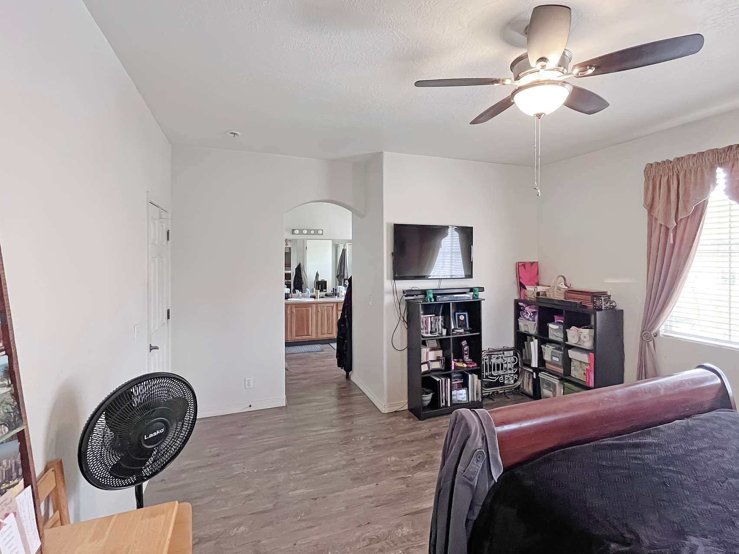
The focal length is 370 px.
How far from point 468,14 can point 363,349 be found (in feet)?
11.6

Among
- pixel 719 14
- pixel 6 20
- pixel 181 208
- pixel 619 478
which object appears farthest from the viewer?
pixel 181 208

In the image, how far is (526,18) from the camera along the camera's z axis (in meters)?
1.67

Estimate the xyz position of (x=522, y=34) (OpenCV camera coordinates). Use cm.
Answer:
(75, -118, 178)

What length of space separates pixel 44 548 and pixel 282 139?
317 centimetres

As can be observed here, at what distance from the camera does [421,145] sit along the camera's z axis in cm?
357

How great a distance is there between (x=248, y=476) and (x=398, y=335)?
1854 mm

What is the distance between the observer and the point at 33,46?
1245mm

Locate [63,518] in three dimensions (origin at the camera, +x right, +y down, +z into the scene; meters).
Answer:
(-1.07, 0.85, 1.34)

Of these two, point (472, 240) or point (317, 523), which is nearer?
point (317, 523)

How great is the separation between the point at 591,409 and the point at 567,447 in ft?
0.79

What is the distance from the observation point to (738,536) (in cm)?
104

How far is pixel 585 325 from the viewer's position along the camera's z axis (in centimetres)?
355

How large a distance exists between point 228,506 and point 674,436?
2.54 meters

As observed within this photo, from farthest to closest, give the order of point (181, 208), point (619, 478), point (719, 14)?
point (181, 208) → point (719, 14) → point (619, 478)

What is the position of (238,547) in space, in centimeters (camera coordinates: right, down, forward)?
(-71, 149, 204)

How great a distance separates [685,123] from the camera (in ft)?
9.42

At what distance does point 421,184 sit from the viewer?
3.94 m

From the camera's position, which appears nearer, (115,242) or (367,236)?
(115,242)

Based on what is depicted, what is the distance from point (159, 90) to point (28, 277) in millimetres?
1841

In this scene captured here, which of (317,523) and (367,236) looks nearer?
(317,523)

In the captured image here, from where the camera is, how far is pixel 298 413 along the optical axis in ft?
12.6

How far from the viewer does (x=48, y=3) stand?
4.47ft
